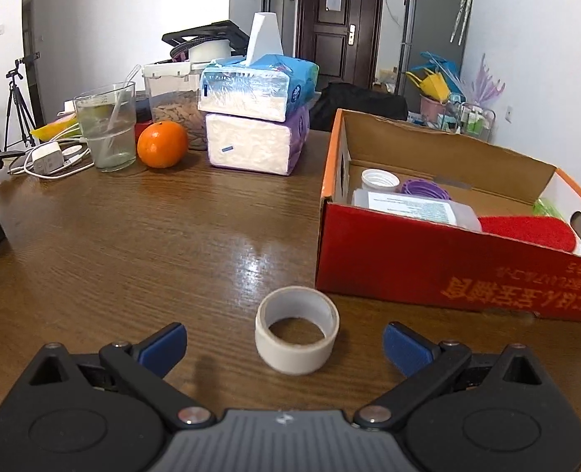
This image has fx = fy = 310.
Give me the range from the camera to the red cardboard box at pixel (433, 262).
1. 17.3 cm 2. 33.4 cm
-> 1
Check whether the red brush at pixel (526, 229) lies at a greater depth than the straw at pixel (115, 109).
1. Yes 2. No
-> 2
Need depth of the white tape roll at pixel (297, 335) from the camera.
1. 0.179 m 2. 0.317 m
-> 1
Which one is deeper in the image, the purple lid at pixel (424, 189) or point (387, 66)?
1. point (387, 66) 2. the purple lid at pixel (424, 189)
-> 1
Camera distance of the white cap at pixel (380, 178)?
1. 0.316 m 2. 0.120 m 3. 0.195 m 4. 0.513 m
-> 1
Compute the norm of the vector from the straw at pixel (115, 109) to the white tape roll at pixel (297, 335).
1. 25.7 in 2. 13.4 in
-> 2
